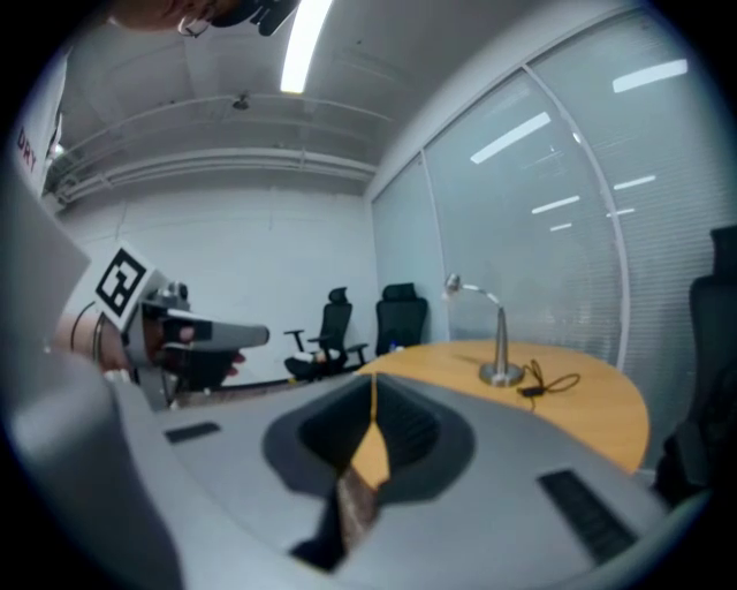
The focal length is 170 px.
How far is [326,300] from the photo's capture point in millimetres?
2185

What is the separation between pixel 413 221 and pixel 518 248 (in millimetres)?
992

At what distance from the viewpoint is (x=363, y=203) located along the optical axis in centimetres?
248.1

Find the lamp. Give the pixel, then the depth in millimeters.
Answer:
(501,347), 471 millimeters

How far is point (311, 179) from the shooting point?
7.219ft

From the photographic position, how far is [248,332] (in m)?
0.15

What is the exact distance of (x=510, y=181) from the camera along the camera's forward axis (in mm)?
739

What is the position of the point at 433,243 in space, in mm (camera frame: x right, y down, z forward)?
(506, -386, 1373)

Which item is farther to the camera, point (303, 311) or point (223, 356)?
point (303, 311)

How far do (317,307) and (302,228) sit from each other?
105.2cm

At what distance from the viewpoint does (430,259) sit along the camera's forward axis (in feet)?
4.68

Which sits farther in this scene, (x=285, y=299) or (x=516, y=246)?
(x=285, y=299)

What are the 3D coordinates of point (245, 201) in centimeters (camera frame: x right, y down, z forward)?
(-167.6, -117.2, 182.7)

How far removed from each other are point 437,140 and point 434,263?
109.0 centimetres

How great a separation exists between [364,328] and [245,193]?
2.48 m

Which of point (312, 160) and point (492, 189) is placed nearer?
point (492, 189)

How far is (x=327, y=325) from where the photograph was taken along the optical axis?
187.7 cm

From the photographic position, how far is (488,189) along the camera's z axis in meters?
0.88
